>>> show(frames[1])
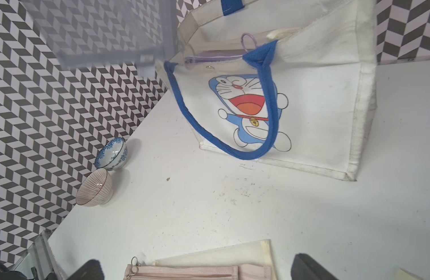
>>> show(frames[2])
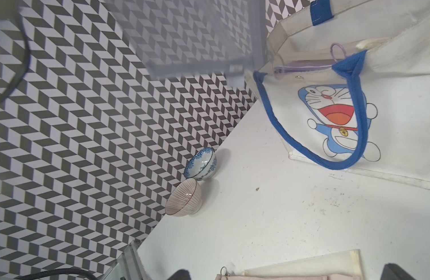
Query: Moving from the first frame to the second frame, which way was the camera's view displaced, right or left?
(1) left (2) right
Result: 1
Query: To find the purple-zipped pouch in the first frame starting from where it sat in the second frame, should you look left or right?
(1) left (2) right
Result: 1
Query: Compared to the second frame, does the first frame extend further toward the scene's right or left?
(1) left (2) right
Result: 2
